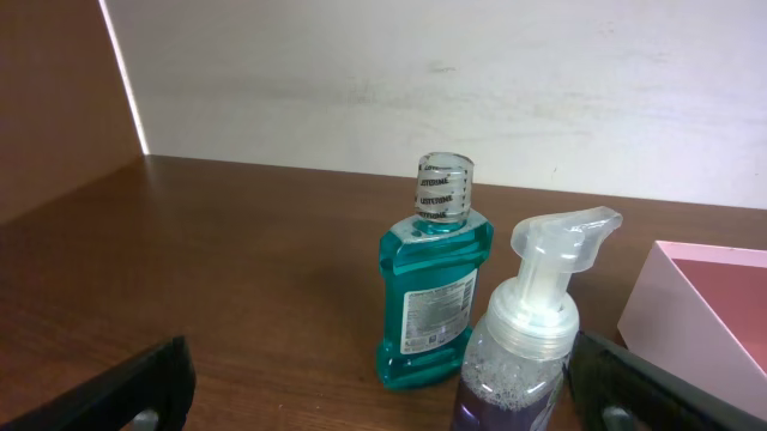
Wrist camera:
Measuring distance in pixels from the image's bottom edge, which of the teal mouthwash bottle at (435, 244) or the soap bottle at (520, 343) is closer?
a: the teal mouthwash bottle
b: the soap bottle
b
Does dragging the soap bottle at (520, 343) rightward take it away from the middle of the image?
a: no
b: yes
b
